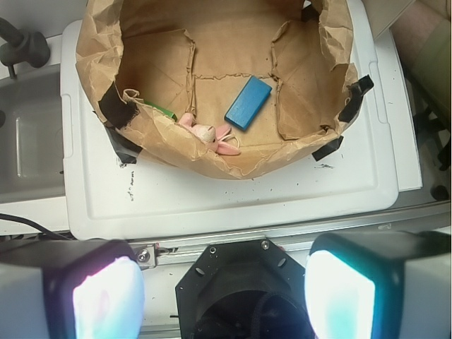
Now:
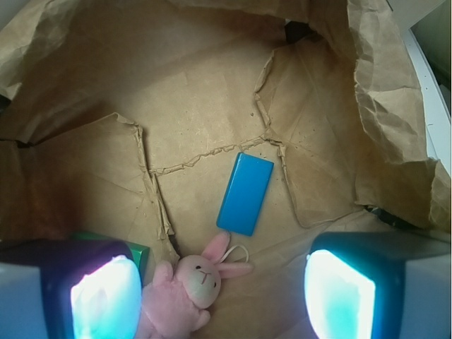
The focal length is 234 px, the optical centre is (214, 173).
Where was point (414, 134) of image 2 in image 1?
[343, 49]
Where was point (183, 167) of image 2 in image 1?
[213, 78]
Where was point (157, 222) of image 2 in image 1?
[187, 104]
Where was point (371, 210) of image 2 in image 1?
[326, 131]
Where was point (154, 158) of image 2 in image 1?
[197, 67]
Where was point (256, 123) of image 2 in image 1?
[268, 65]
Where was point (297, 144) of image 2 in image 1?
[291, 85]
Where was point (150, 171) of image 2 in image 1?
[192, 73]
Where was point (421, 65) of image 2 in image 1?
[394, 62]
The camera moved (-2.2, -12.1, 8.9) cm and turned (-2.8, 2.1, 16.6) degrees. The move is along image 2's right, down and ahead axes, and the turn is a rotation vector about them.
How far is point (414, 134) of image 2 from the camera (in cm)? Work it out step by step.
In image 1: (343, 49)
Lens distortion: too large to triangulate
Depth by eye ≈ 9.5 cm
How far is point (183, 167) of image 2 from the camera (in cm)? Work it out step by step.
In image 1: (213, 78)
Lens distortion: small
Without the rotation = (213, 78) rotated by (2.8, -2.1, -16.6) degrees = (175, 70)
Shift in y = 70 − 167 = -97 px
Pixels from centre = 70 − 173 = -103 px
Depth = (focal length × move down − pixels from centre × move ahead) / shift = (234 × (-12.1) − (-103) × 8.9) / (-97) = (-2831.4 − (-916.7)) / (-97) = -1914.7 / (-97) = 19.7 cm
